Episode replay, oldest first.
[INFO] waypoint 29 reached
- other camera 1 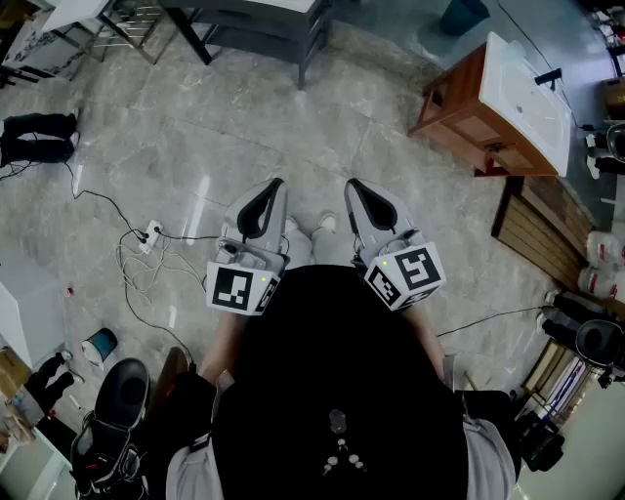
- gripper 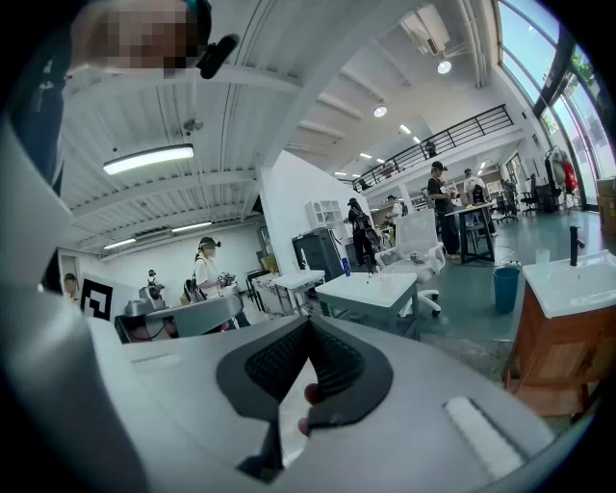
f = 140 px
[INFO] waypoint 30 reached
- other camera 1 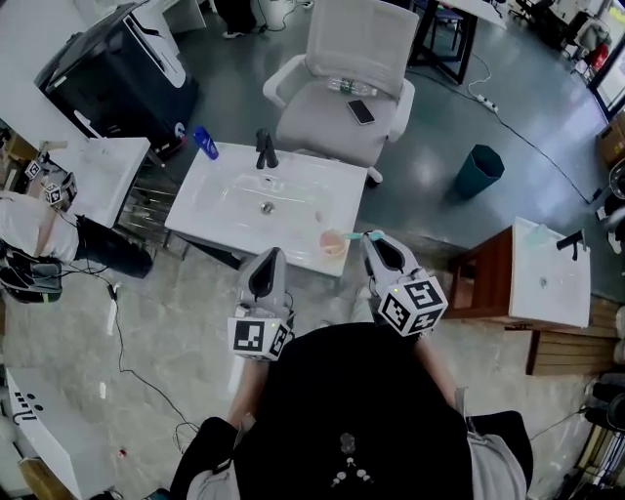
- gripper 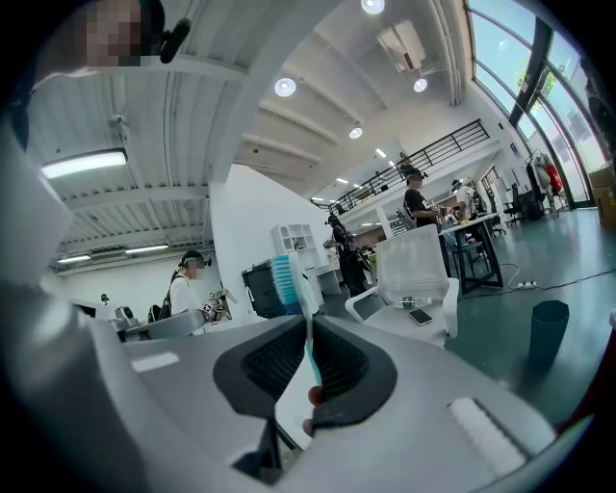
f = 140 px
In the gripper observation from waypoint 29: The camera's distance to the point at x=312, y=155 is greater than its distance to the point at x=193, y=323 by 6.80 m.
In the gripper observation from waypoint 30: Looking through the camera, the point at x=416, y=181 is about 1.50 m away.
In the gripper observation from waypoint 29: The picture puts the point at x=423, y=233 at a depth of 1.15 m.
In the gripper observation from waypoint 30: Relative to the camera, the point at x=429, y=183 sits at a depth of 3.75 m.
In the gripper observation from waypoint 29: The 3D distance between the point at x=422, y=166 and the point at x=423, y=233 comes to 4.94 m.
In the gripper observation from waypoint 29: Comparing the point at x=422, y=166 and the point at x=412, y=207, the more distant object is the point at x=412, y=207.
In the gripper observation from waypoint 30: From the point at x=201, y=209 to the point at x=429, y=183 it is 6.41 m.
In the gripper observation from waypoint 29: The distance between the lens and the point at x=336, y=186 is 4.33 m.
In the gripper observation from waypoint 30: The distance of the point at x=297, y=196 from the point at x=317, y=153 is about 3.70 m.
